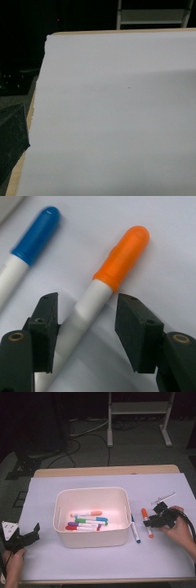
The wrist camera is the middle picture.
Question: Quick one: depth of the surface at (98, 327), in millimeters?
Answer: 116mm

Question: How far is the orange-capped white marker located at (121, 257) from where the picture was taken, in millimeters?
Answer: 114mm

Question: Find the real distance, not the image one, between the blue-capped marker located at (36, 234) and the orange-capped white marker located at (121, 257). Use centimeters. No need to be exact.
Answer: 6cm

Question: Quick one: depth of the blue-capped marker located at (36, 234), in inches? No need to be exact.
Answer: 5in

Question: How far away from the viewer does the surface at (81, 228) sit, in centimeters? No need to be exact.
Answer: 14cm

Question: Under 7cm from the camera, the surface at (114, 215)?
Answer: no

